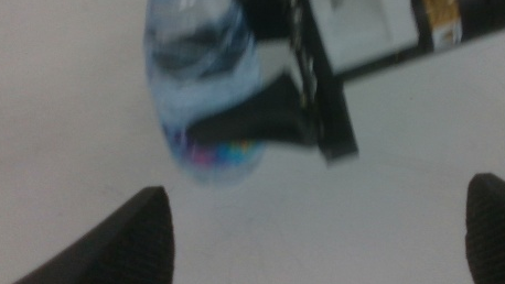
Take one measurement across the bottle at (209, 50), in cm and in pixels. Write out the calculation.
Real span ≈ 5.5 cm
Edge pixels: (146, 63), (253, 41)
Span in pixels = √((253 - 146)² + (63 - 41)²) = 109 px
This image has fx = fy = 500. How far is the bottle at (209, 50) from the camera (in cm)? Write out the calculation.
Distance = focal length × real span / span in pixels = 500 × 5.5 / 109 = 25.2 cm
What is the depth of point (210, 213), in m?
0.37
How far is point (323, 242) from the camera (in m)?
0.36
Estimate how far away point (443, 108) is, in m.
0.46
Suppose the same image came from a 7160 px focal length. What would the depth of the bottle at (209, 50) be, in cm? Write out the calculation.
Distance = focal length × real span / span in pixels = 7160 × 5.5 / 109 = 361.3 cm
